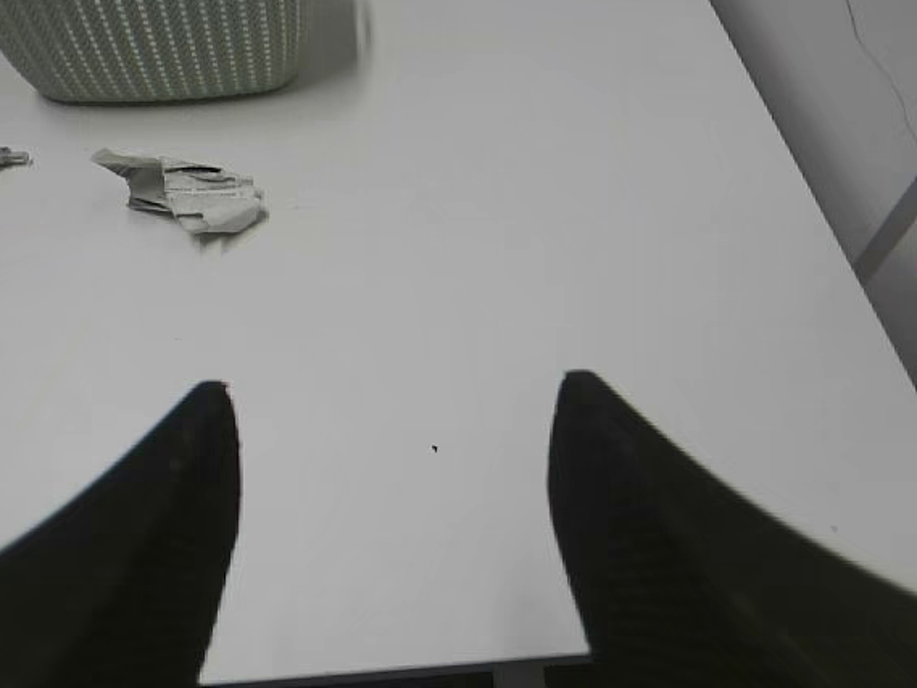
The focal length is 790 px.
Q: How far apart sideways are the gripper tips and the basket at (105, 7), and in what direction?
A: Left 15.3 cm
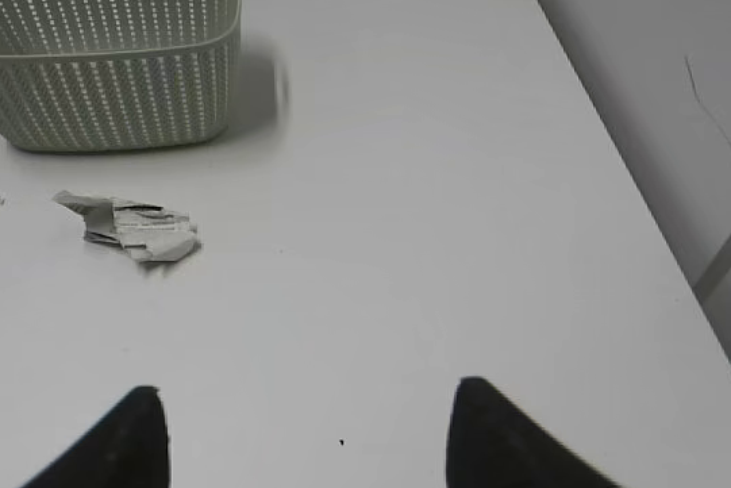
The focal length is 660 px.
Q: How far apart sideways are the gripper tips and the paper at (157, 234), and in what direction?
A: Left 9.8 cm
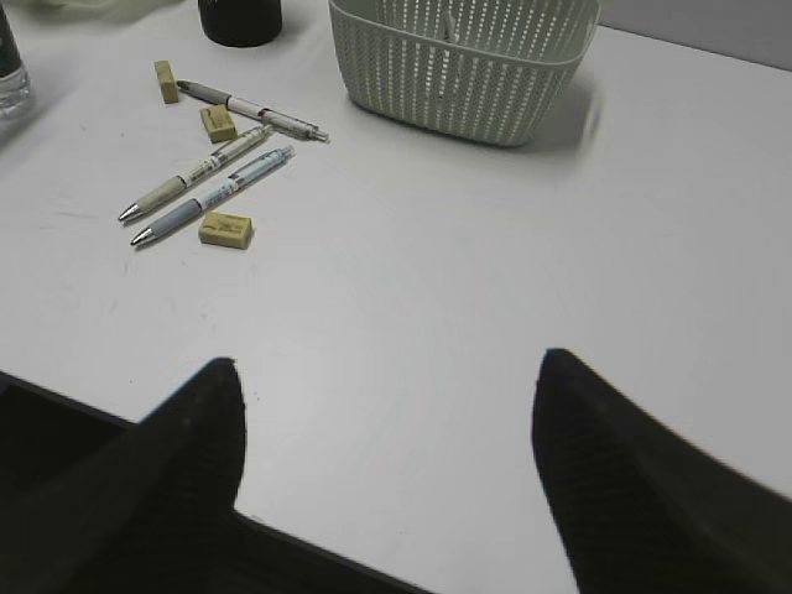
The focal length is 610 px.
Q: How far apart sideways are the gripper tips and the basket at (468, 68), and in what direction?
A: Right 6.4 cm
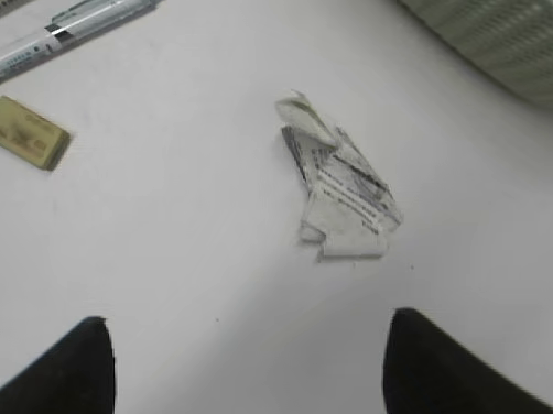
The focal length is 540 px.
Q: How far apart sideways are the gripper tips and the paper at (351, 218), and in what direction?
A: Right 5.2 cm
